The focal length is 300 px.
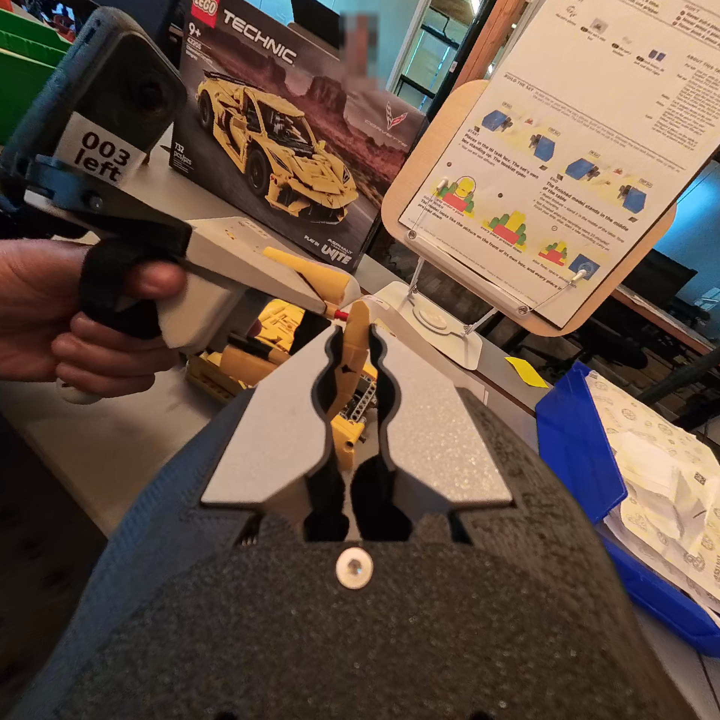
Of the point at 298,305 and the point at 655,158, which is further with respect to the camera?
the point at 655,158

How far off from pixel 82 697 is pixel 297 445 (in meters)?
0.047

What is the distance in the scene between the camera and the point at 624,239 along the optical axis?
0.397 meters

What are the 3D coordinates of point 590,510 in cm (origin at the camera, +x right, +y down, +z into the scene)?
(22.1, 14.4, 28.9)

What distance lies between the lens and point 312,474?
69 millimetres

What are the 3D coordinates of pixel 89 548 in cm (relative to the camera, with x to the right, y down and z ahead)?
(-14.1, 9.9, 15.8)

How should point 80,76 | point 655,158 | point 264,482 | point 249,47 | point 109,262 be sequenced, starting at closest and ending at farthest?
point 264,482, point 109,262, point 80,76, point 655,158, point 249,47

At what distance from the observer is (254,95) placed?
467mm

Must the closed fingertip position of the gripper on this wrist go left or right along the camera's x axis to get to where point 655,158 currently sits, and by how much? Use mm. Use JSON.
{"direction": "right", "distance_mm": 374}

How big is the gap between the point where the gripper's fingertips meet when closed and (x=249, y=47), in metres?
0.552

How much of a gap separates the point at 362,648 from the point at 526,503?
42mm

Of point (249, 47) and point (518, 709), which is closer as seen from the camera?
point (518, 709)

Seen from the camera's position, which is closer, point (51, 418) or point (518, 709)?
point (518, 709)

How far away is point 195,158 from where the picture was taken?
1.753 feet

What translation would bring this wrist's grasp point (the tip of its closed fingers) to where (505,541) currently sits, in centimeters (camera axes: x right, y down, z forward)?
(2.8, 4.9, -9.6)

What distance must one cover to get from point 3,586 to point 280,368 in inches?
6.47

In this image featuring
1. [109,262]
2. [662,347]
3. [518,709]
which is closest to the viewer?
[518,709]

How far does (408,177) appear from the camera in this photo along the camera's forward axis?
45.4 cm

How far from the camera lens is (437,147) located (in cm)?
44.0

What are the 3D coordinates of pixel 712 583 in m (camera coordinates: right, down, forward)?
(0.340, 0.215, 0.291)

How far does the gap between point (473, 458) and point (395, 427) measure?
2.0cm

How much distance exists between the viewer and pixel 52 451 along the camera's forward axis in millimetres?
192

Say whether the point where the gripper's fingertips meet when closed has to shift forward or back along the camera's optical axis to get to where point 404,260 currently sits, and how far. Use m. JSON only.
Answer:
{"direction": "forward", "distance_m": 2.848}

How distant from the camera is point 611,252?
40.2 centimetres

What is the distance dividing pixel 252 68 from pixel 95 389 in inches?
21.05

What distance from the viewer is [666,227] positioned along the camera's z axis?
0.387 m
